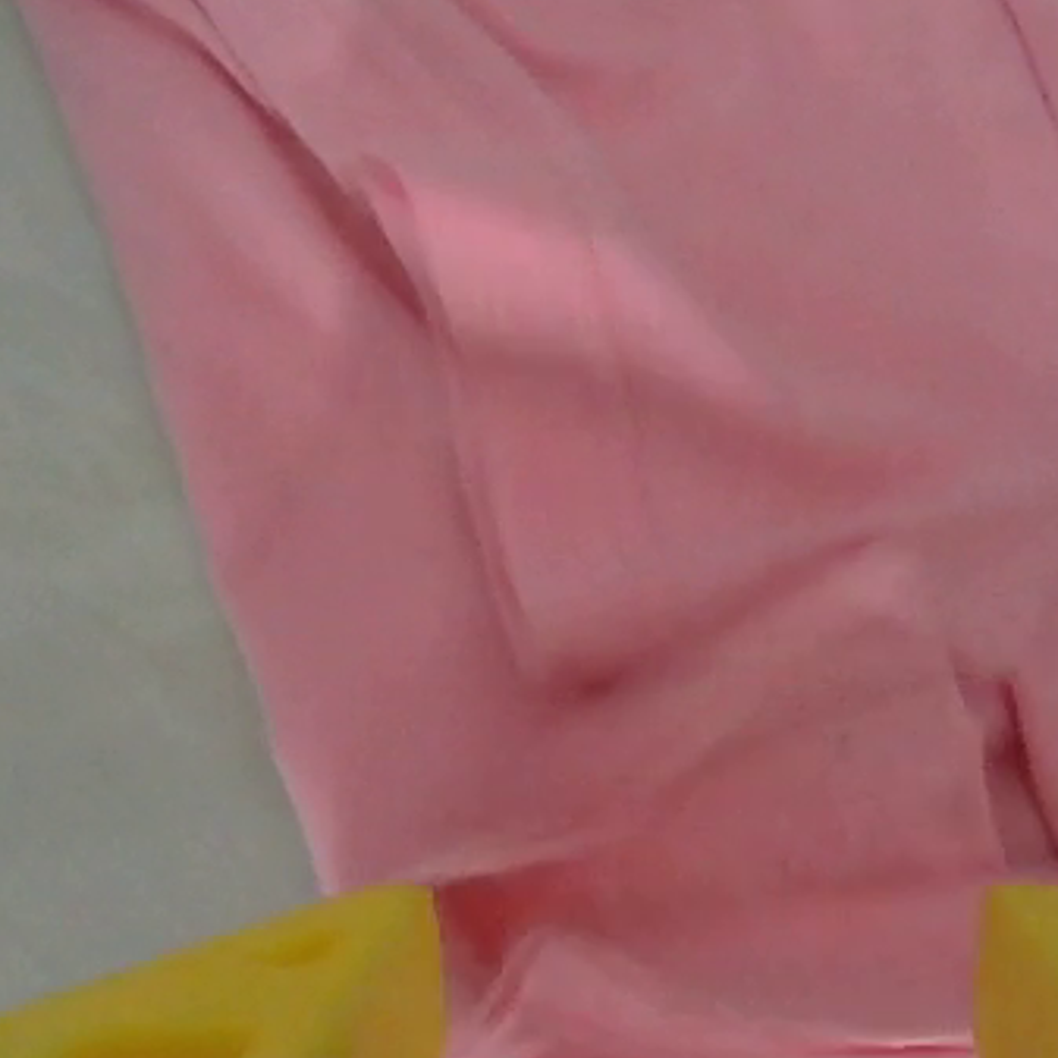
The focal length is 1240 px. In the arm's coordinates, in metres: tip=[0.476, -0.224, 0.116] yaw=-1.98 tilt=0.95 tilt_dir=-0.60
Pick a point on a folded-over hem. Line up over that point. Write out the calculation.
Folded-over hem: pixel (745, 999)
Spot straight below the gripper: (555, 1023)
Gap right in the picture ~ 0.026 m
Gap up in the picture ~ 0.003 m
Picture right, in the arm's axes = (cos(yaw), sin(yaw)) = (cos(-1.98), sin(-1.98)) = (-0.398, -0.917)
Picture up, in the arm's axes = (-sin(yaw), cos(yaw)) = (0.917, -0.398)
Move = gap right * picture right + gap up * picture up = 0.026 * (-0.398, -0.917) + 0.003 * (0.917, -0.398) = (-0.008, -0.025) m
New position = tip + move = (0.476, -0.224) + (-0.008, -0.025) = (0.468, -0.249) m
Distance to move = sqrt((-0.008)**2 + (-0.025)**2) = 0.026 m
Lined up to begin with (within 0.02 m)? 0.026 >= 0.02, so no
